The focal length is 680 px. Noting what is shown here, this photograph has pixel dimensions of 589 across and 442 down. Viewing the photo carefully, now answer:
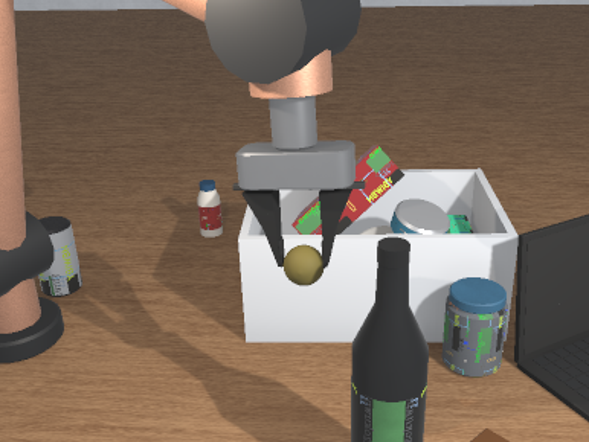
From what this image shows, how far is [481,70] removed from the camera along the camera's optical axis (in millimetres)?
2525

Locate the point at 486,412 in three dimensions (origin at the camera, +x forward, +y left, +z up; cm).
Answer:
(85.1, -24.1, -24.1)

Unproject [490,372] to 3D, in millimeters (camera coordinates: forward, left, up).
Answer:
(907, -263, -204)

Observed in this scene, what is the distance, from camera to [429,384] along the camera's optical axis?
0.903 metres

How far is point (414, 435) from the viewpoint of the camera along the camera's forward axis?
0.677 m

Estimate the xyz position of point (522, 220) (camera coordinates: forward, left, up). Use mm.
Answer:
(1354, -456, 1)

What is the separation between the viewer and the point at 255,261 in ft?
3.111

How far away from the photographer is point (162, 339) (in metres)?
1.021

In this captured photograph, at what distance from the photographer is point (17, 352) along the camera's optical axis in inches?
38.26

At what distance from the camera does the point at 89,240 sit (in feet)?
4.378

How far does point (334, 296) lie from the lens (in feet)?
3.170

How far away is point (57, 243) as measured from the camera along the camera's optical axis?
3.610 feet

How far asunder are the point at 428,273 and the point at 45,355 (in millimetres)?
563
